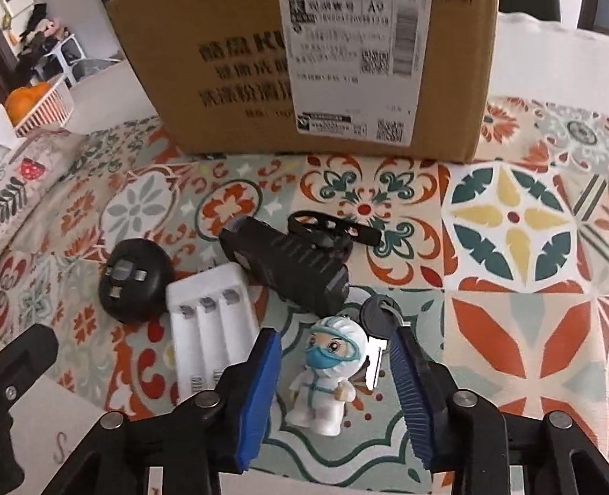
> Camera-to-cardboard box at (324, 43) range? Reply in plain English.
15.0 centimeters or so.
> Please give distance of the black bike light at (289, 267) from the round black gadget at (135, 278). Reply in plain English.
9.5 centimeters
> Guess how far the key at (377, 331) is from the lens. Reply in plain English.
Its depth is about 14.5 centimeters.
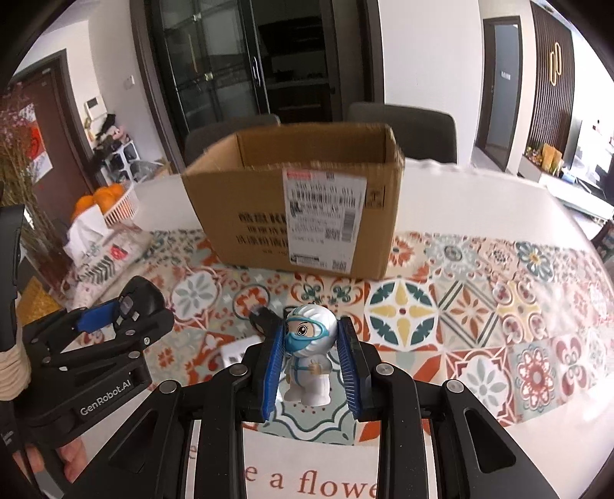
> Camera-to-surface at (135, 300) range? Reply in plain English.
13.9 centimeters or so.
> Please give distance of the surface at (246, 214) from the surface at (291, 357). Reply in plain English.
18.1 centimeters
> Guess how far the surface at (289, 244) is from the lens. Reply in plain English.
Its depth is about 27.0 centimeters.
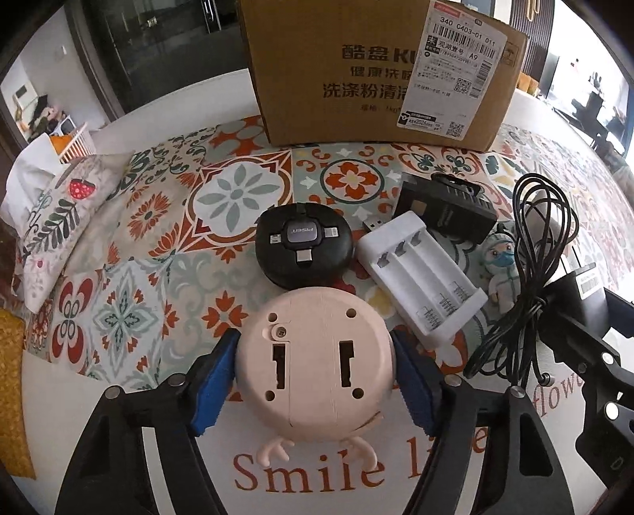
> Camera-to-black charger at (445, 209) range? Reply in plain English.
13.5 centimeters or so.
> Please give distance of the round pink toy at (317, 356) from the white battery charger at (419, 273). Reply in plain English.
8.0 centimeters
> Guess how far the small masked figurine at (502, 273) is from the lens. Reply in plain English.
Its depth is about 11.8 centimeters.
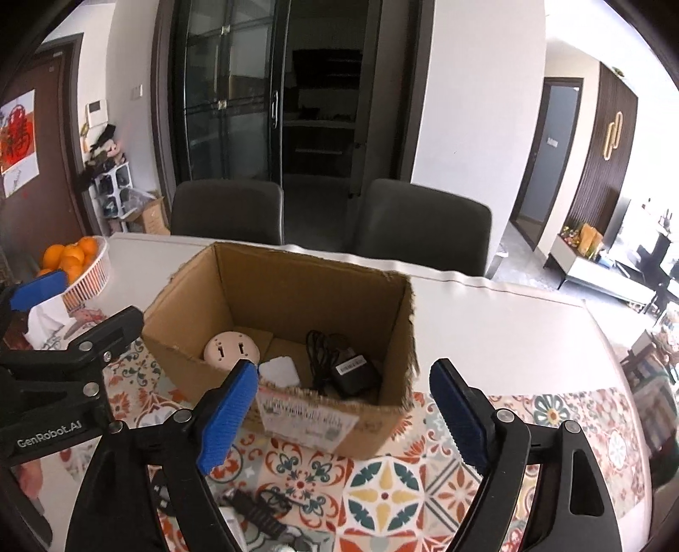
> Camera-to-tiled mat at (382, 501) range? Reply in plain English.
21.3 centimeters or so.
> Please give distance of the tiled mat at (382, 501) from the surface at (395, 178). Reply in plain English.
140.0 centimeters
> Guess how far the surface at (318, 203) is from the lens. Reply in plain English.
Its depth is about 252.2 centimeters.
